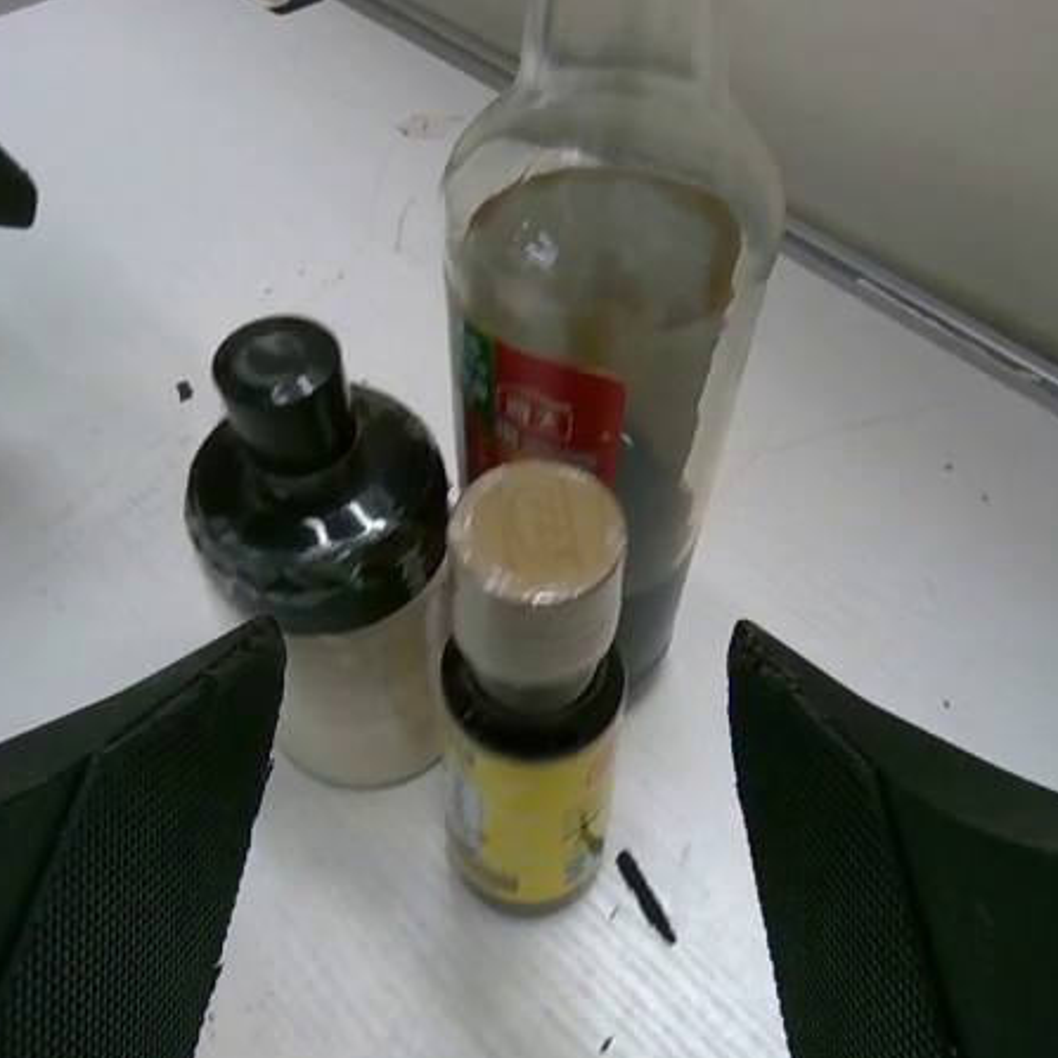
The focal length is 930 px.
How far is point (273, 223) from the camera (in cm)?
43.3
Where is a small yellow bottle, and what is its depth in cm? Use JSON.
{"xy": [531, 673], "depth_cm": 15.3}
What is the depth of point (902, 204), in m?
0.434
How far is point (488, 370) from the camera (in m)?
0.178
